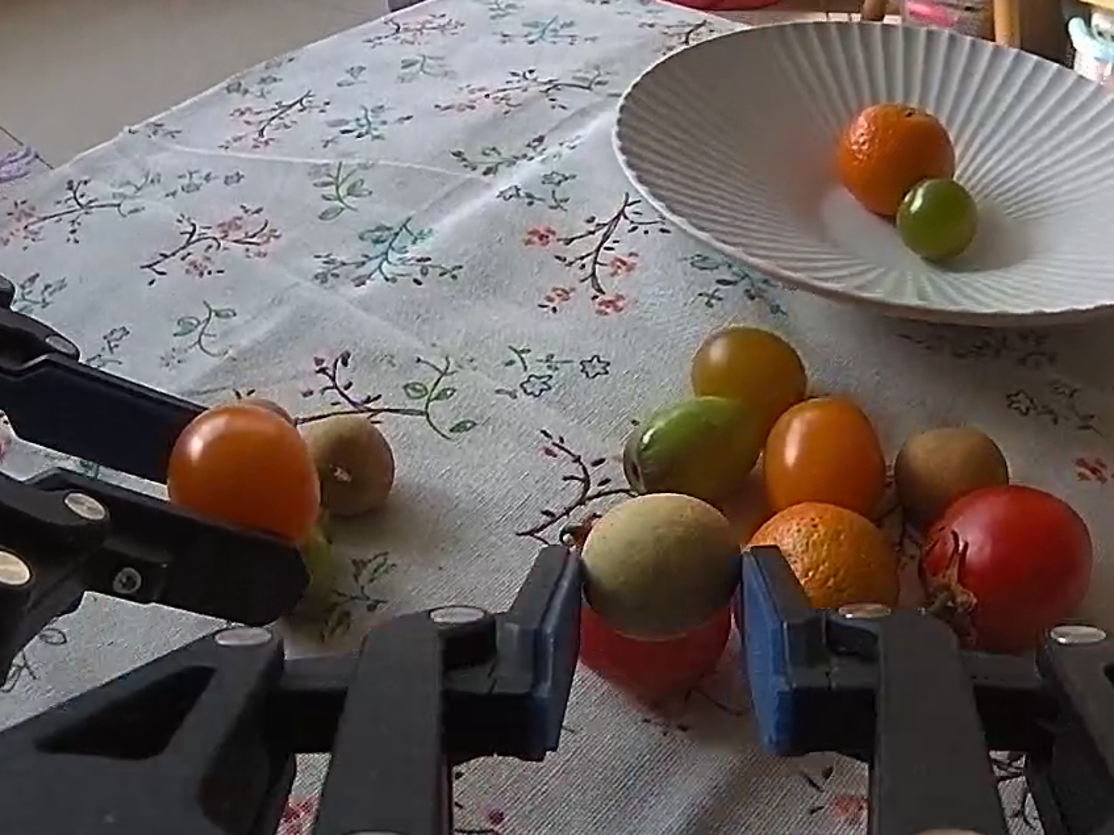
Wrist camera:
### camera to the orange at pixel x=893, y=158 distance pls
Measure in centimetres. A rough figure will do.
33 centimetres

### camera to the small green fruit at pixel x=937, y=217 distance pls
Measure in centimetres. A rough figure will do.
31 centimetres

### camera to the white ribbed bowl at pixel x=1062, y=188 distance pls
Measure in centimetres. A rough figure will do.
34 centimetres

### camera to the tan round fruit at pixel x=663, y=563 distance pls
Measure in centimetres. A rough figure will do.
15 centimetres

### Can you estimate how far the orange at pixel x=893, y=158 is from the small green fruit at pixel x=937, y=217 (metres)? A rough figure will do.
0.03 metres

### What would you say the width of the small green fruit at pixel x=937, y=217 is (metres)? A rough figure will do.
0.03 metres

